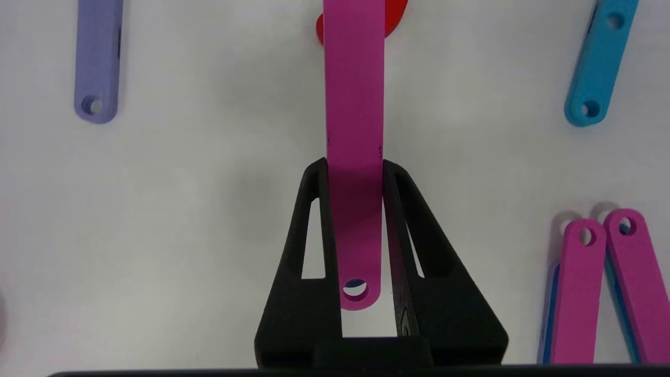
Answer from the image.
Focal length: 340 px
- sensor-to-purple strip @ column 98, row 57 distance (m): 0.173
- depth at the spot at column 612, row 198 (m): 0.183
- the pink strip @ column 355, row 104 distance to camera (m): 0.112
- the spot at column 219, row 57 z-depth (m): 0.181
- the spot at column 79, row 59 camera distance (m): 0.172
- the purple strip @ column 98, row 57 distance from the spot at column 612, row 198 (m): 0.284
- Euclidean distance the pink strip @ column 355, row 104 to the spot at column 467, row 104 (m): 0.099
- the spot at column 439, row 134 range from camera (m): 0.182
